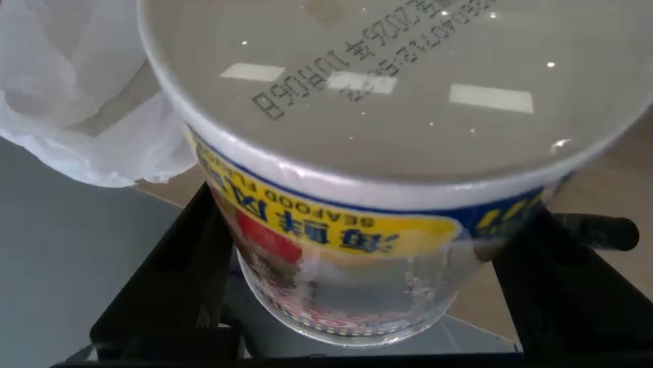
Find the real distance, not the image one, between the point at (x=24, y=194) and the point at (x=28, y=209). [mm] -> About 46 millimeters
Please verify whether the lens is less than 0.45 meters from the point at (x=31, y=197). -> No
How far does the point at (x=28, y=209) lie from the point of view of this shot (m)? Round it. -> About 1.01 meters
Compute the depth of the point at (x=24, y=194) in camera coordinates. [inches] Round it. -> About 40 inches
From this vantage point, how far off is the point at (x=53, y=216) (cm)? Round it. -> About 101 centimeters
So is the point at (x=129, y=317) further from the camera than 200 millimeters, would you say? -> No
